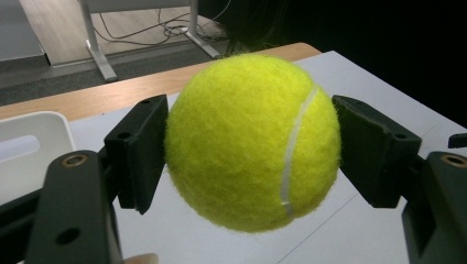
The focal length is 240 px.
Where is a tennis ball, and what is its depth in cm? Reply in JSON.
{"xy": [253, 134], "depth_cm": 7.5}
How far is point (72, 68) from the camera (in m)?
1.53
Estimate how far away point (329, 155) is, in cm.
8.5
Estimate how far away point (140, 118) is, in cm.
8.7
